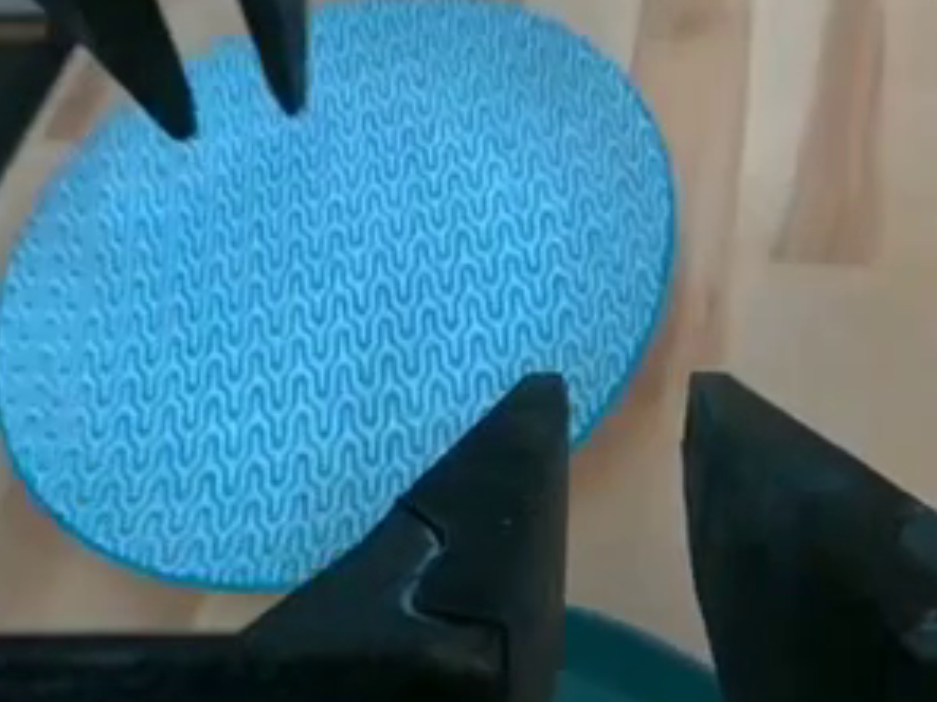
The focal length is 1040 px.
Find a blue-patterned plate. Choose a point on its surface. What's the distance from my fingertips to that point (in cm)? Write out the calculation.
Where the fingertips would meet: at (660, 420), depth ≈ 10.9 cm
Blue-patterned plate: at (293, 284), depth ≈ 32.1 cm
Ahead = object depth - fingertip depth = 32.1 - 10.9 = 21.2 cm
Right of the fingertips ≈ -9.3 cm
Down from the fingertips ≈ -0.6 cm
Distance = √(ahead² + right² + down²) = √(21.2² + (-9.3)² + (-0.6)²) = 23.2 cm
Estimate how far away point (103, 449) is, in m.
0.29
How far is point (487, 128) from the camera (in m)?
0.34
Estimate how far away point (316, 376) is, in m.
0.30
